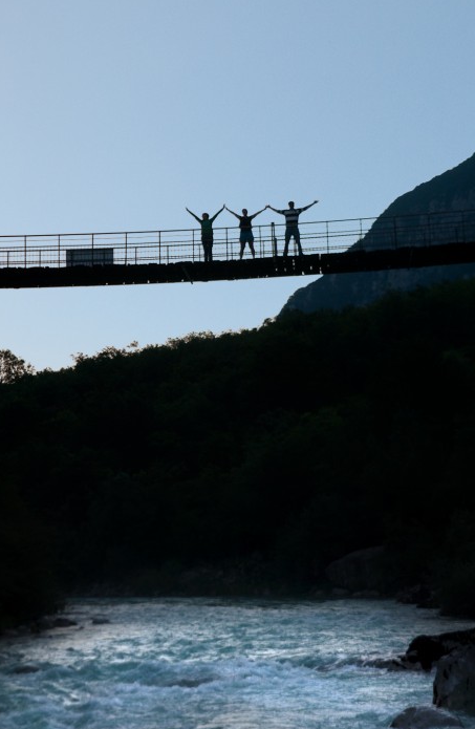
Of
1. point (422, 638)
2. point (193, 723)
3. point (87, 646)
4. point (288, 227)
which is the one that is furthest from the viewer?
point (288, 227)

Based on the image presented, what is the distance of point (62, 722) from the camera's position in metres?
16.1

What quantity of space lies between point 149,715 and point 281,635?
10.3m

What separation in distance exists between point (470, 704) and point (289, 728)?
2744 mm

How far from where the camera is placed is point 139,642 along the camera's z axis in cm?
2591

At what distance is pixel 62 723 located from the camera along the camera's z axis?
632 inches

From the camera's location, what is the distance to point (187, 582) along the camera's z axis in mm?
49811

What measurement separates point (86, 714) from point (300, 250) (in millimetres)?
16741

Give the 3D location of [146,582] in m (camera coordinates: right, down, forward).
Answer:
(-4.31, 10.31, 50.75)

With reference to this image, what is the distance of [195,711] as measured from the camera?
16.6 m

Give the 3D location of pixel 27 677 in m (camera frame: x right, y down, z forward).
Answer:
(-3.99, 5.95, 20.46)

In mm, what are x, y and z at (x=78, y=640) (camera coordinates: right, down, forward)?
(-3971, 6871, 26759)

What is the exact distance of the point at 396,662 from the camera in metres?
19.9

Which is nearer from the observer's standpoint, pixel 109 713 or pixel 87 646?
pixel 109 713

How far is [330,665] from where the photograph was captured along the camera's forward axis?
2081 centimetres

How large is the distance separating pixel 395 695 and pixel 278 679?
121 inches

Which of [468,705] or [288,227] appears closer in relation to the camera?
[468,705]

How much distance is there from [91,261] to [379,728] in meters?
19.2

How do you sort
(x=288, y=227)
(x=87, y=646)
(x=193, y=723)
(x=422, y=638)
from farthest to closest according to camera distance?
(x=288, y=227)
(x=87, y=646)
(x=422, y=638)
(x=193, y=723)

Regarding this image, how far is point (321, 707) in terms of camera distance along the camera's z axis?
54.6ft

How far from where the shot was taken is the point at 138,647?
24.8 metres

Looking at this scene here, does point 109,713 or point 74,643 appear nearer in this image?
point 109,713

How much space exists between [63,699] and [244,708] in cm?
338
